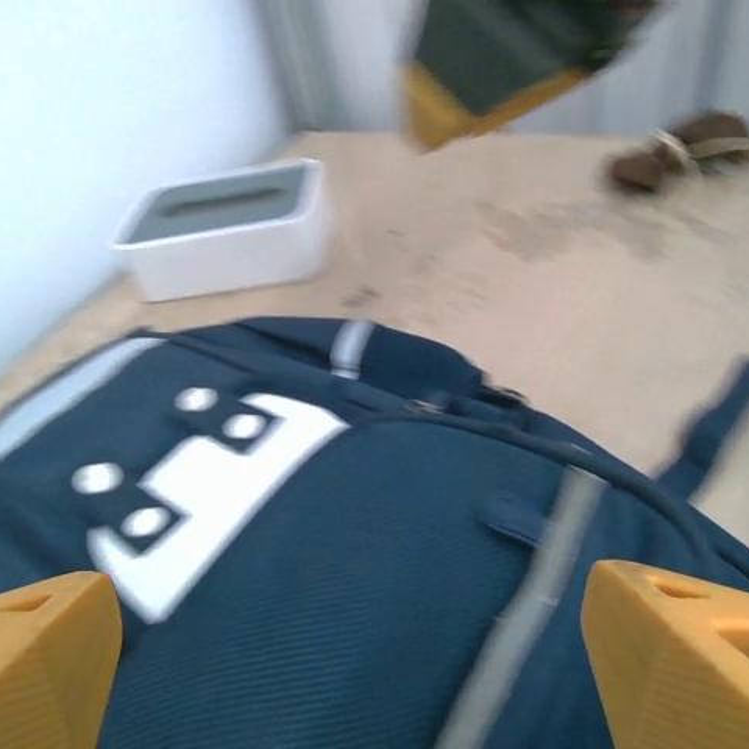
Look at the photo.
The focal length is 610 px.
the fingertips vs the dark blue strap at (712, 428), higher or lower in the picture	lower
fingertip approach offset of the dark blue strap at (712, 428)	21 cm
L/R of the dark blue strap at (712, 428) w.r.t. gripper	right
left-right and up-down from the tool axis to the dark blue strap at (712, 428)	right 20 cm, down 10 cm
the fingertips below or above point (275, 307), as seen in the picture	below
